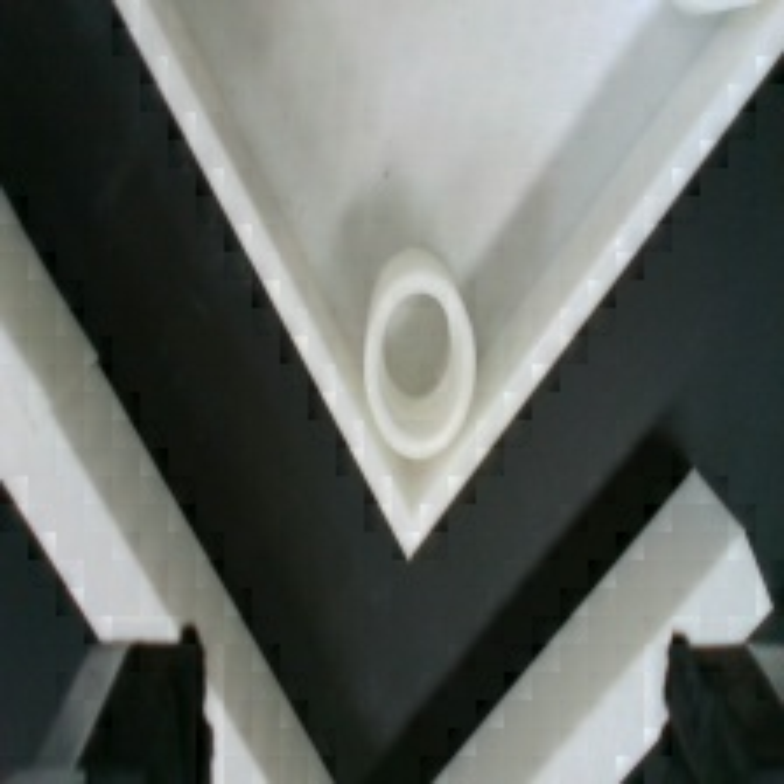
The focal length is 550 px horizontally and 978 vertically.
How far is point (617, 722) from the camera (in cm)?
21.2
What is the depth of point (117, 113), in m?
0.193
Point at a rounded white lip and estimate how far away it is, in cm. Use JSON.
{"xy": [418, 428], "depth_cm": 19.6}
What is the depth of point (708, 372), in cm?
22.5
